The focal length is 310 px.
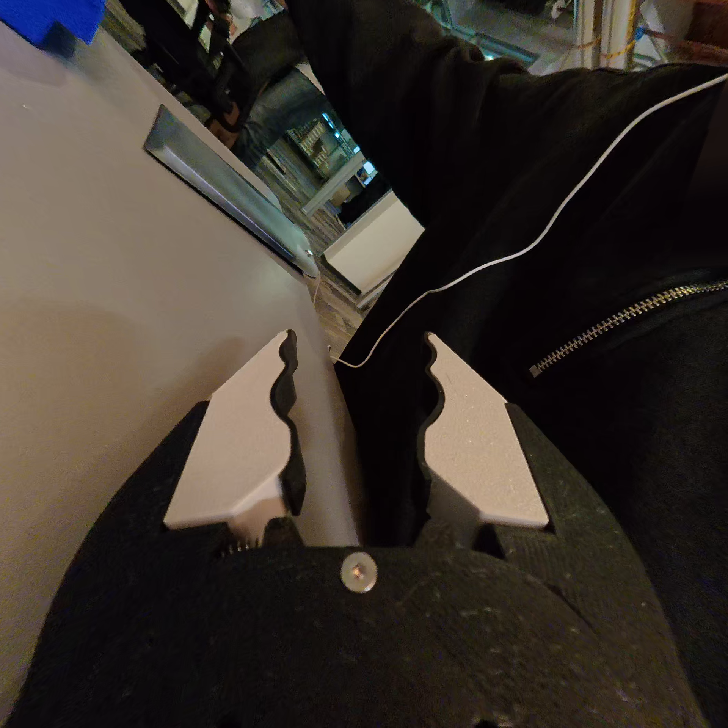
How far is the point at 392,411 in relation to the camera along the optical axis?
24.8 cm

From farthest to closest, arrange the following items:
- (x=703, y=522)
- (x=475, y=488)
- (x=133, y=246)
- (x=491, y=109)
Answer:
(x=491, y=109) > (x=133, y=246) > (x=703, y=522) > (x=475, y=488)

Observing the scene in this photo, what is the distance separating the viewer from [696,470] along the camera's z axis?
14.7 centimetres

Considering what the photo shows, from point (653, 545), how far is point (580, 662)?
15.8 centimetres

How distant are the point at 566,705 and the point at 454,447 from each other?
1.76 inches

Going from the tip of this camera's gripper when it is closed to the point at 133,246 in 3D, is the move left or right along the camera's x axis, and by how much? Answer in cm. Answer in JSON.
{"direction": "left", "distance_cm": 13.8}

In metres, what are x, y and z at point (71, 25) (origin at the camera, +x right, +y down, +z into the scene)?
(-0.199, -0.231, 0.208)

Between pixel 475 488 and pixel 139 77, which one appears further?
pixel 139 77

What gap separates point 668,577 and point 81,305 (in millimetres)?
295

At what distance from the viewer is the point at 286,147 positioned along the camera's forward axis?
4836mm

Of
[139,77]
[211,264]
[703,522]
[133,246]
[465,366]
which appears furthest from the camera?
[139,77]

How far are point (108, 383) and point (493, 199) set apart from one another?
29.3 cm

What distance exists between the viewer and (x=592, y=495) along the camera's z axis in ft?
0.217

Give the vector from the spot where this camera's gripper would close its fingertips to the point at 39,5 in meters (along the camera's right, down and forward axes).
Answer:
(-0.212, -0.220, 0.047)

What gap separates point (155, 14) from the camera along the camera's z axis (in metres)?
1.267

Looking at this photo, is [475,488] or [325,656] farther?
[475,488]

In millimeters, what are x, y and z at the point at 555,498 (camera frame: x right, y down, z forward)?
(41, 29, 66)

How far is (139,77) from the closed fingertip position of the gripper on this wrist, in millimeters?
422

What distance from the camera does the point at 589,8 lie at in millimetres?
1893

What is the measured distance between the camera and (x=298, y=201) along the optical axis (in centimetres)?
370.3

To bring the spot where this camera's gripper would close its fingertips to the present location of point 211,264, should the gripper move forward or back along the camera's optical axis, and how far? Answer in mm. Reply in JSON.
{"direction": "forward", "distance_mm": 87}

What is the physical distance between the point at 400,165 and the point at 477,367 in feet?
0.855

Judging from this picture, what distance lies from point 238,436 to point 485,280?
0.216 meters

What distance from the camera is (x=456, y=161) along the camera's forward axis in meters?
0.308

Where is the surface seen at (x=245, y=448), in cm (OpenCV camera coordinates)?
(-3.0, 2.1, 7.6)

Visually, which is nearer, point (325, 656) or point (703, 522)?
point (325, 656)

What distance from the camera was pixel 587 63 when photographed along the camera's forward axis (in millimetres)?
2149
